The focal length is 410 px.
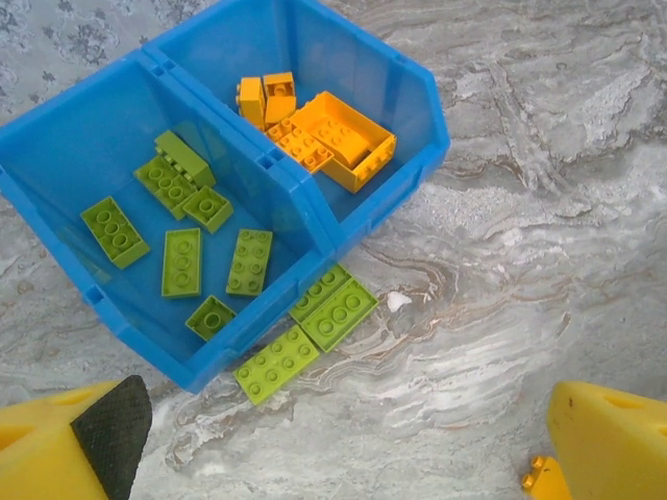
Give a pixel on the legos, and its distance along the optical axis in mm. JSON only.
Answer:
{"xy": [181, 263], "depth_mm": 371}

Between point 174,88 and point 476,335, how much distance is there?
327 millimetres

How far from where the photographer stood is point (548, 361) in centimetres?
34.6

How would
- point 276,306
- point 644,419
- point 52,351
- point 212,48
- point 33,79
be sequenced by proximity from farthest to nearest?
point 33,79, point 212,48, point 52,351, point 276,306, point 644,419

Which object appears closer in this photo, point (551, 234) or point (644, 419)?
point (644, 419)

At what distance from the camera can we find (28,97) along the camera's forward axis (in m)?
0.474

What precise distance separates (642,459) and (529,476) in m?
0.288

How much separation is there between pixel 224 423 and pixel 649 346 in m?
0.367

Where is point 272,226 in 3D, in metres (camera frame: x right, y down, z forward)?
(-0.060, -0.022, 0.371)

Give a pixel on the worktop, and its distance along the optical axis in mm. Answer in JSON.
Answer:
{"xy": [542, 240], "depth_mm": 396}

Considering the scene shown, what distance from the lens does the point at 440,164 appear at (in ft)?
1.315

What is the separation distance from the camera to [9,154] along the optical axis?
31.5 centimetres

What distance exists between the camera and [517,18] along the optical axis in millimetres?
540

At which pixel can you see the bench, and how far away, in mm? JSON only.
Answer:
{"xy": [542, 208], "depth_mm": 412}

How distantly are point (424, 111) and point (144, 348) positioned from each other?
288 millimetres

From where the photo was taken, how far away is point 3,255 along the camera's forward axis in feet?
1.267

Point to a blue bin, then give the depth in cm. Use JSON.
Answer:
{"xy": [63, 146], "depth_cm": 34.3}

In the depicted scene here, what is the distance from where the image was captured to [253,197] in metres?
0.356

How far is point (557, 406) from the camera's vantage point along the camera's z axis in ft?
0.293

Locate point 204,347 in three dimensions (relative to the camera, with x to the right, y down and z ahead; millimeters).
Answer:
(-97, 70, 295)

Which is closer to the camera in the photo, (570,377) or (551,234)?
(570,377)
